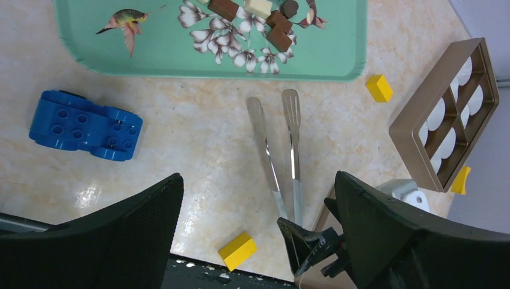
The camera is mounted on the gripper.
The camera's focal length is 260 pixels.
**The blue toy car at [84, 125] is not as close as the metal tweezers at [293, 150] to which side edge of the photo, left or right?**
right

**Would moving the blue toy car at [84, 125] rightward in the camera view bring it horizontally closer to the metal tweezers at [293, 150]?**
yes

